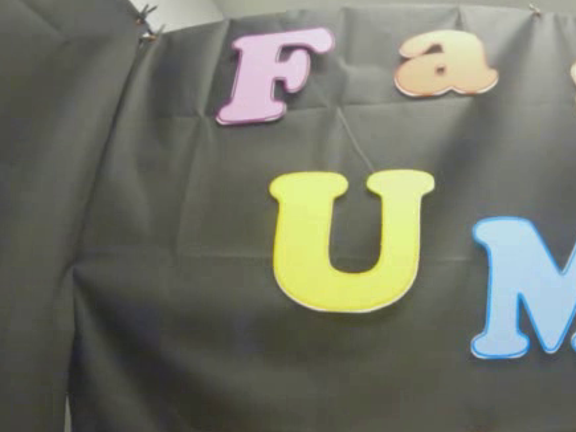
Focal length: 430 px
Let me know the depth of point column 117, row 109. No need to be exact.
about 122 cm
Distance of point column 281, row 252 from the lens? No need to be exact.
about 94 cm
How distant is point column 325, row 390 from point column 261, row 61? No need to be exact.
about 99 cm
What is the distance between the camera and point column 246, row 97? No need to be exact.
about 112 cm
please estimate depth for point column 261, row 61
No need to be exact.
about 115 cm
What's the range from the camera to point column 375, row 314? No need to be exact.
about 83 cm
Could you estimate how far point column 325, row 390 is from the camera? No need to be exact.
about 81 cm
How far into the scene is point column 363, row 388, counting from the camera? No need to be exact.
about 79 cm
